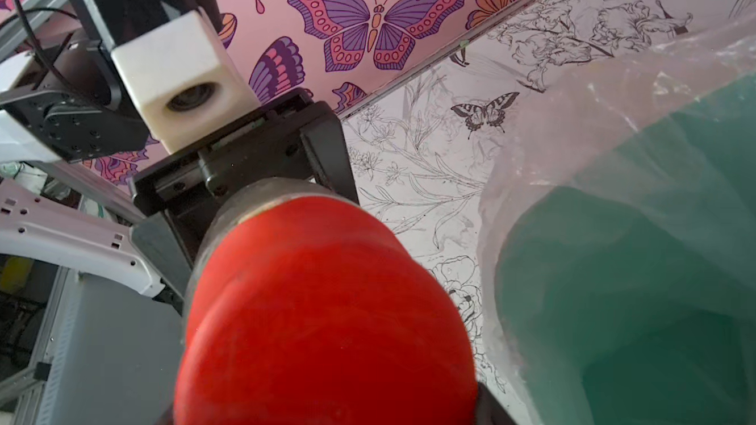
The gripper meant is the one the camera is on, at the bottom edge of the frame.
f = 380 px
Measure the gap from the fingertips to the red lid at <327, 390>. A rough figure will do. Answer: about 26 mm
